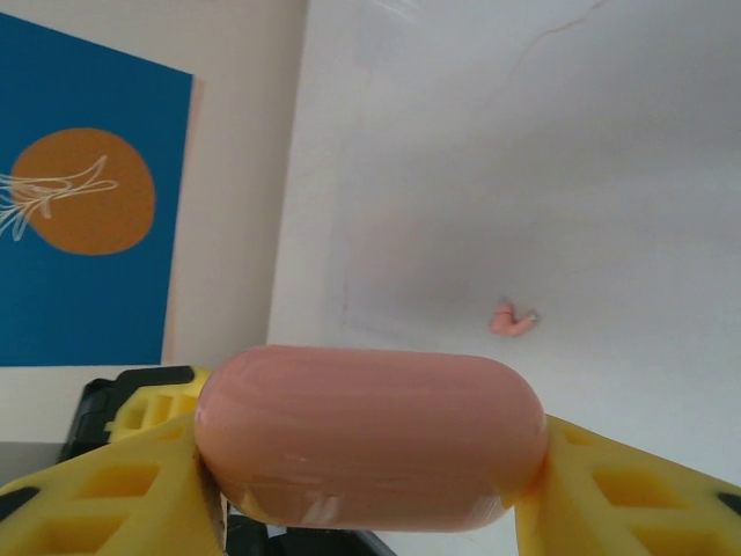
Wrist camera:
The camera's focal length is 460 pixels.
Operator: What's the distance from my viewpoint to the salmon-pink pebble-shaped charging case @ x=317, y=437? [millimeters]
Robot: ~67 mm.
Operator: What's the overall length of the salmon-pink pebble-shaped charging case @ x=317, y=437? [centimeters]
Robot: ~5.6 cm.
